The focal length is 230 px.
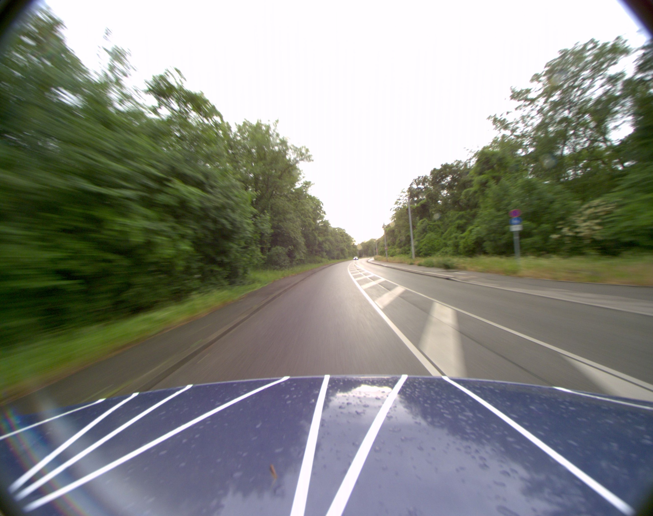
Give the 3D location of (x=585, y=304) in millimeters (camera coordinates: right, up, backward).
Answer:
(7357, -1250, -6545)

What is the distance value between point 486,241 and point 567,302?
16165 millimetres

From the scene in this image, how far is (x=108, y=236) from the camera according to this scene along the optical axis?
16.9 ft

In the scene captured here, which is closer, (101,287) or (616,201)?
(101,287)

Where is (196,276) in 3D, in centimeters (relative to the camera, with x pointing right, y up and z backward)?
(-616, -75, -1075)

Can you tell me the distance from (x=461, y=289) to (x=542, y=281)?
384 cm

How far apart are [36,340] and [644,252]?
22767 mm

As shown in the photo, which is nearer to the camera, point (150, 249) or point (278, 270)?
point (150, 249)

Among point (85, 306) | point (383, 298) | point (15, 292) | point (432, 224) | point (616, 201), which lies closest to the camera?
point (15, 292)

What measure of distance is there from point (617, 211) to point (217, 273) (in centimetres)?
2274

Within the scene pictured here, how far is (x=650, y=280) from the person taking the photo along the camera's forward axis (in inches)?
318

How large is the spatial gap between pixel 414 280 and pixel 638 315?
9.89 metres

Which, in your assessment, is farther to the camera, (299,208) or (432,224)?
(432,224)

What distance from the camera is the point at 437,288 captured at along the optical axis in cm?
1109

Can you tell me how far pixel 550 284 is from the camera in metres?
9.84

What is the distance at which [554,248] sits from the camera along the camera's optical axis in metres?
15.1

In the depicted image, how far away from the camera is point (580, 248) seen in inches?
547

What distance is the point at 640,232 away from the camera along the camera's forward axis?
11141mm

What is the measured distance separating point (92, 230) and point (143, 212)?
2037 mm

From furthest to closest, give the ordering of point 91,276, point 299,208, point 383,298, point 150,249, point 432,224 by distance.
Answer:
point 432,224 → point 299,208 → point 383,298 → point 150,249 → point 91,276

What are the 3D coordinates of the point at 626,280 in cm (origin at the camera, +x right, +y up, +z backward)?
(1119, -74, -859)

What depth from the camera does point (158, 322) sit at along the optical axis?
17.0ft

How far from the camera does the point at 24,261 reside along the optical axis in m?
4.04
